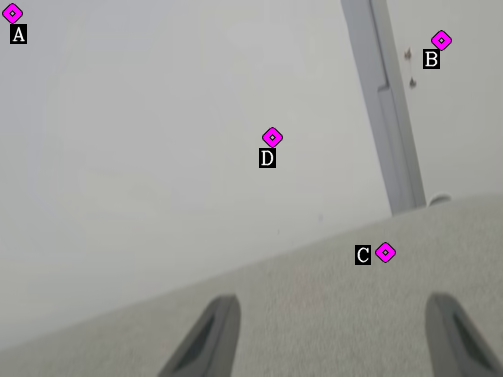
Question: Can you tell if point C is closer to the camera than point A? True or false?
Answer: True

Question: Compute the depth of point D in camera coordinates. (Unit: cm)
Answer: 61.9 centimeters

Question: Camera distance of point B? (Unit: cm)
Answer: 63.2 centimeters

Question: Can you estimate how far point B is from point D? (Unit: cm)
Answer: 27.8 centimeters

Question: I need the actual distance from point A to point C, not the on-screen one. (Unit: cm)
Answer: 48.6 centimeters

